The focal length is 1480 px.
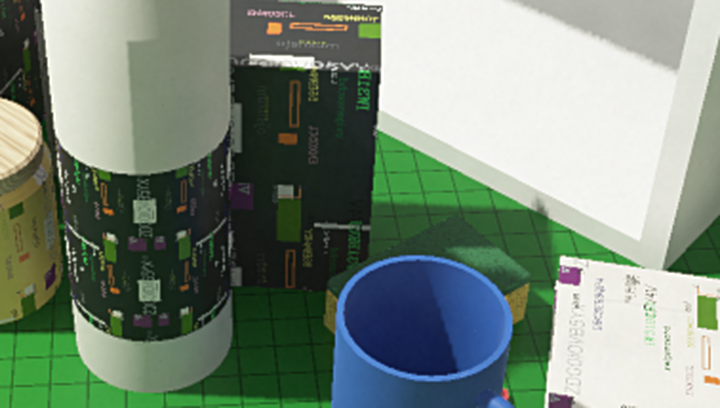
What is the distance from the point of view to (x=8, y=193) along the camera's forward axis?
0.78 m

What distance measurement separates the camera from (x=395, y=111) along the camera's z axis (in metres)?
0.97

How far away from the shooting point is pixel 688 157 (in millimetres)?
832

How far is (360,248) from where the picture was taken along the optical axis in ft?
2.76

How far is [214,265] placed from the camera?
76.4 centimetres

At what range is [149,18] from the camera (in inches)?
25.43

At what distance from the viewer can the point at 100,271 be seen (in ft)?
2.45

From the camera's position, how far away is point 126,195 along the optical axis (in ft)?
2.32
